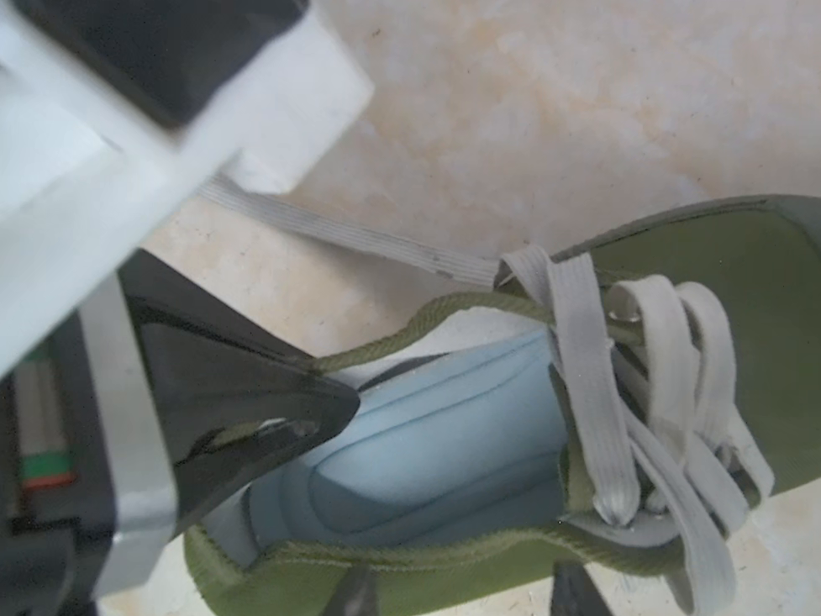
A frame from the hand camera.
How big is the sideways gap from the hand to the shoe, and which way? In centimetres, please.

right 4.7

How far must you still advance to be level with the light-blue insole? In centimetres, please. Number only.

8.6

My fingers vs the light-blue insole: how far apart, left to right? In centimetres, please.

left 1.9

